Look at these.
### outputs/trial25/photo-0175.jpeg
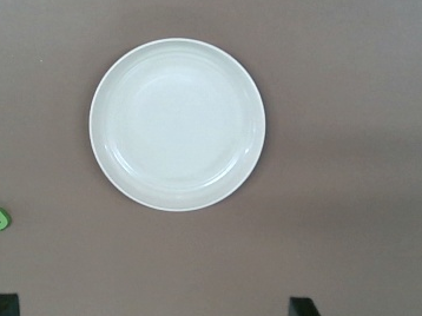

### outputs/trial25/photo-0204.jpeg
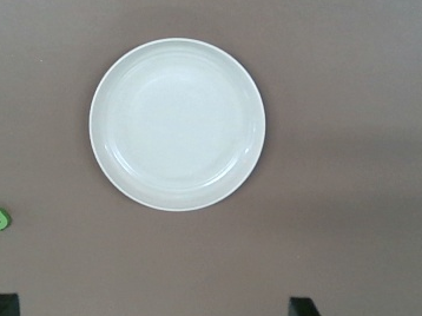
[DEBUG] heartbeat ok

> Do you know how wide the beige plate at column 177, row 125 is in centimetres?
20.0 cm
